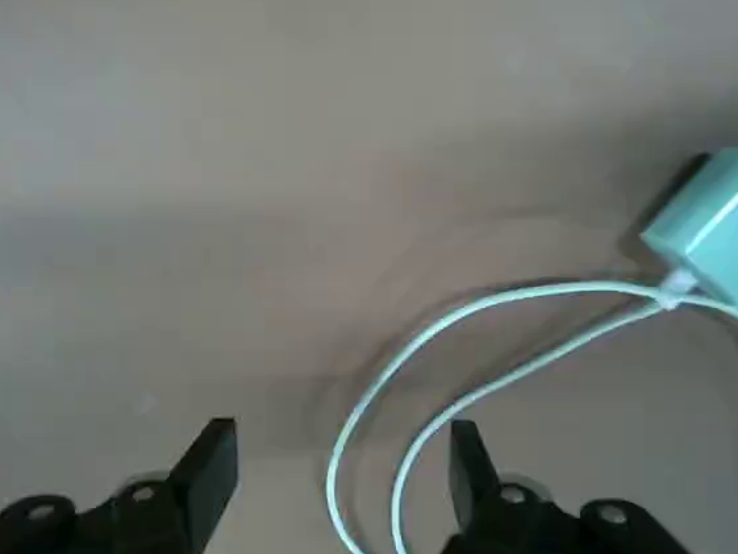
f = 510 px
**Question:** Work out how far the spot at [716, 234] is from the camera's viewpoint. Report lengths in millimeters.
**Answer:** 184 mm or so.

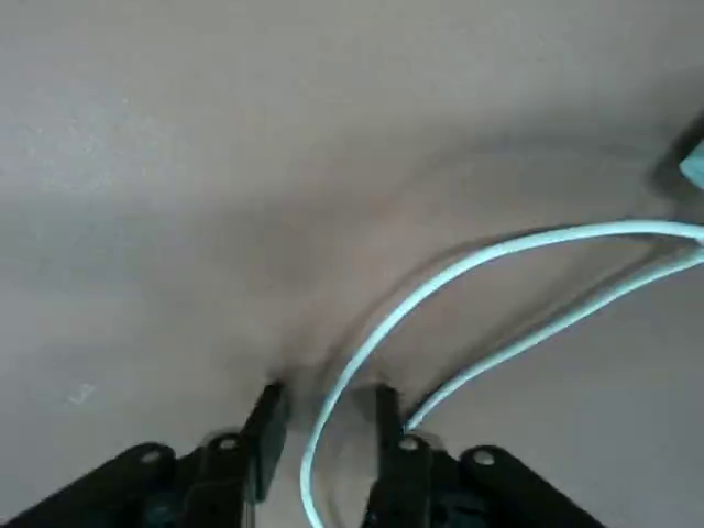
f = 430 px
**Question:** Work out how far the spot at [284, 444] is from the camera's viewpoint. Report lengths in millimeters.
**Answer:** 163 mm or so.

